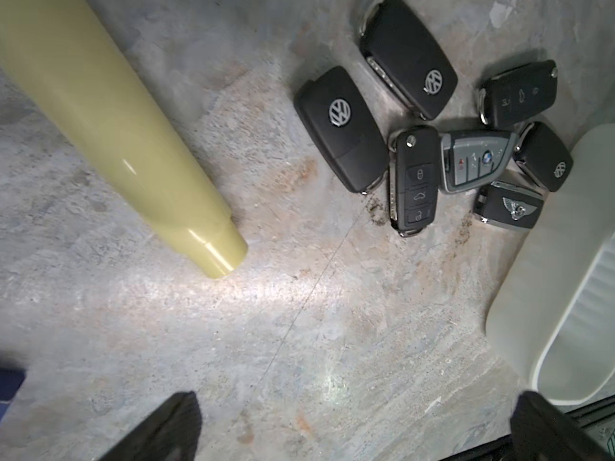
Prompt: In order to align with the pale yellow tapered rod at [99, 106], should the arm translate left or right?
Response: Left

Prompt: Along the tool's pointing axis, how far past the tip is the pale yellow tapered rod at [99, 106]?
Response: 5.5 centimeters

